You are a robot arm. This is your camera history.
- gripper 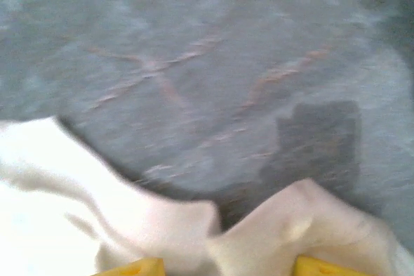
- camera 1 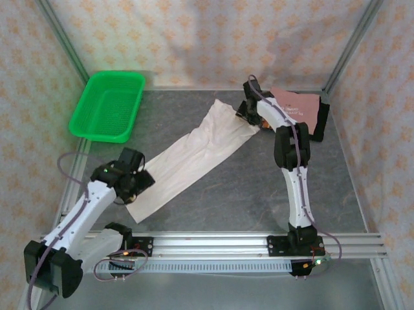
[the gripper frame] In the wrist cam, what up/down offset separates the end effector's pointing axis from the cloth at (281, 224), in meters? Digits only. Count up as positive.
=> +0.012
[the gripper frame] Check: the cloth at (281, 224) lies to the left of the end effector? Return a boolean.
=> False
